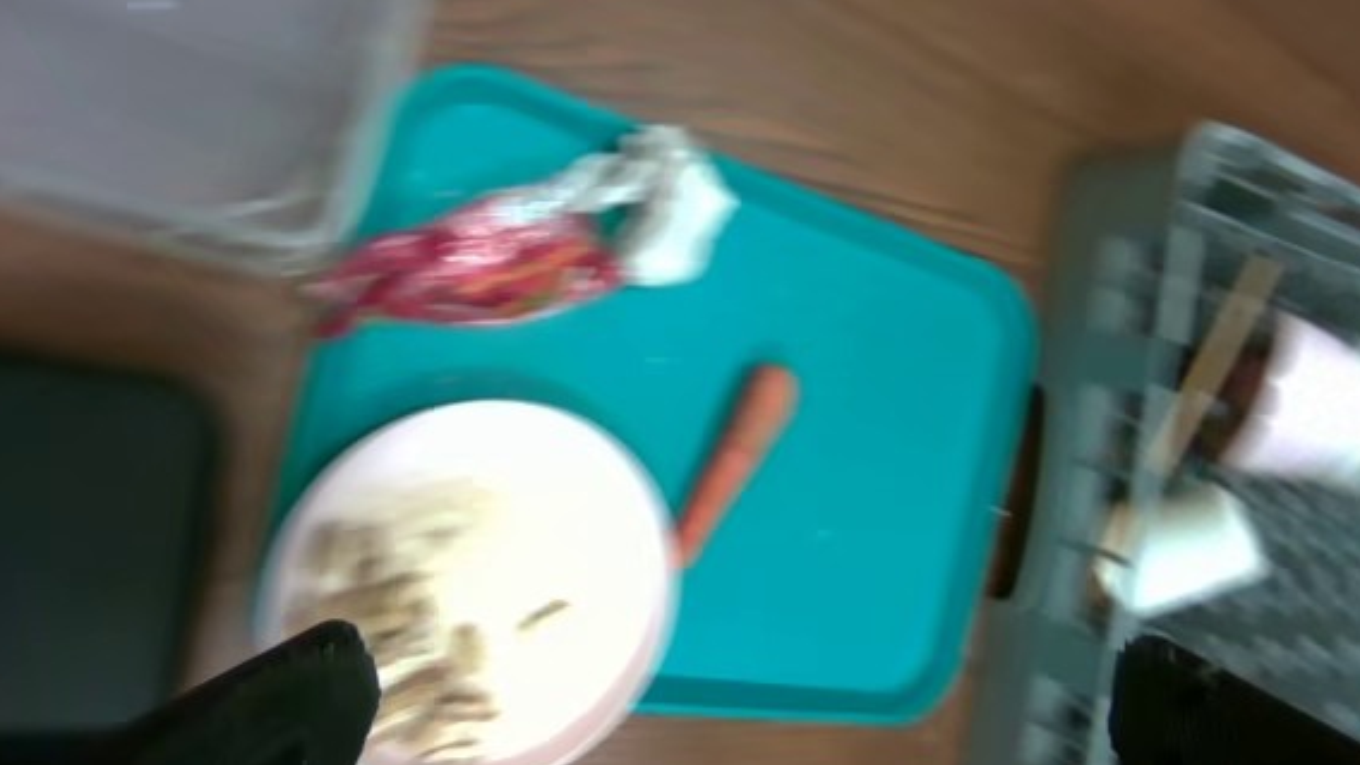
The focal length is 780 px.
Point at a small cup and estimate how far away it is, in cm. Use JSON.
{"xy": [1186, 545], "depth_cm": 48.4}
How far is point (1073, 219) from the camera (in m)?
0.531
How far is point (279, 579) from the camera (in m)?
0.333
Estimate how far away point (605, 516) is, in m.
0.412
